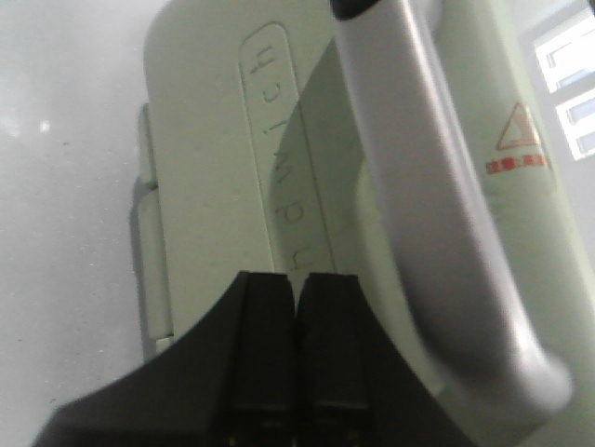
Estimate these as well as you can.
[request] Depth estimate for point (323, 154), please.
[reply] 16.1 centimetres.
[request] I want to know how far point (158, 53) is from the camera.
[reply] 23.2 centimetres or so.
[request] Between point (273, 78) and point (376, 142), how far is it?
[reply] Around 7.8 centimetres, point to point.
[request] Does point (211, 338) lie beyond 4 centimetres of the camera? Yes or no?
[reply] yes
